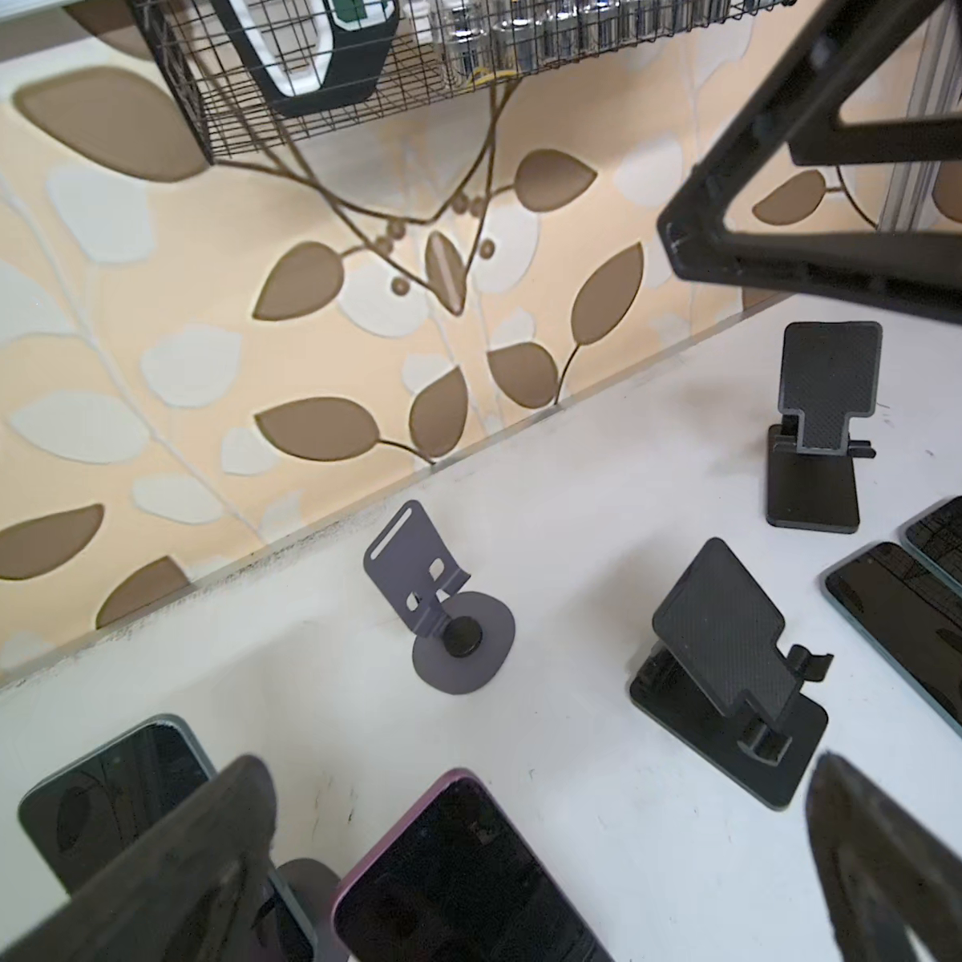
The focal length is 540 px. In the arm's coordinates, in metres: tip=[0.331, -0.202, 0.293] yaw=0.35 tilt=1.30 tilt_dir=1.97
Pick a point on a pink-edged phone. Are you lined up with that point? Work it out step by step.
Pink-edged phone: pixel (465, 875)
Going straight down, the gripper lands: below the picture
Gap right in the picture: about -0.057 m
Gap up in the picture: about 0.026 m
Picture right, in the arm's axes = (cos(yaw), sin(yaw)) = (cos(0.35), sin(0.35)) = (0.939, 0.343)
Picture up, in the arm's axes = (-sin(yaw), cos(yaw)) = (-0.343, 0.939)
Move = gap right * picture right + gap up * picture up = -0.057 * (0.939, 0.343) + 0.026 * (-0.343, 0.939) = (-0.062, 0.005) m
New position = tip + move = (0.331, -0.202) + (-0.062, 0.005) = (0.269, -0.197) m
Length of the move = sqrt((-0.062)^2 + 0.005^2) = 0.062 m
Lined up (within 0.02 m)? 0.062 >= 0.02, so no
